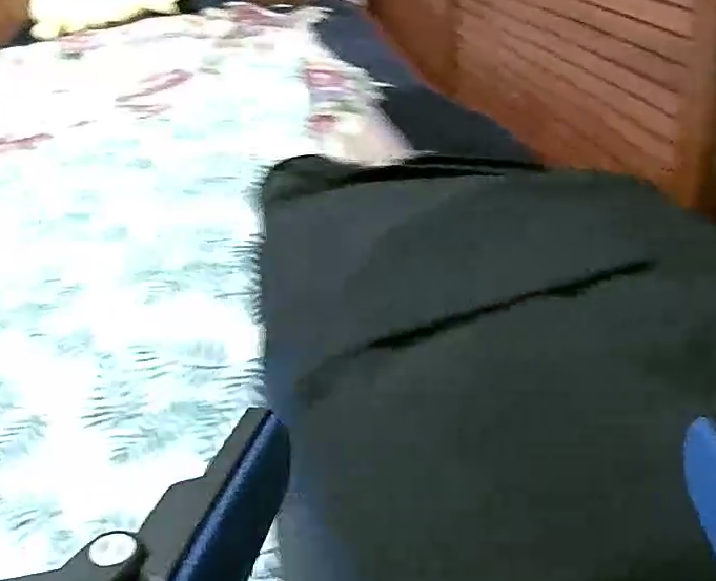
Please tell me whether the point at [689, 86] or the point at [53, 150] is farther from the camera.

the point at [53, 150]

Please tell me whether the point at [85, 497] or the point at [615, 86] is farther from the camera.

the point at [615, 86]

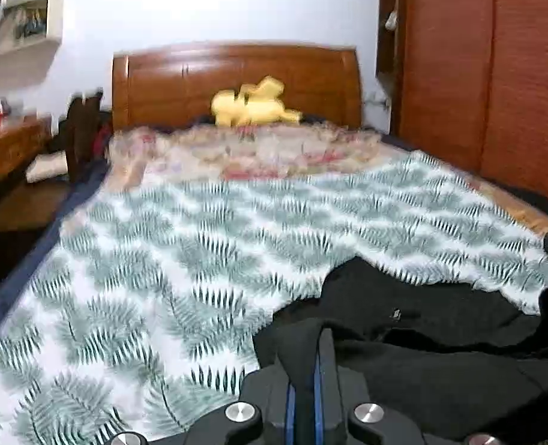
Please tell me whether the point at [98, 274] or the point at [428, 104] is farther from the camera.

the point at [428, 104]

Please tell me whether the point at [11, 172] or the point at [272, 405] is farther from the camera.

the point at [11, 172]

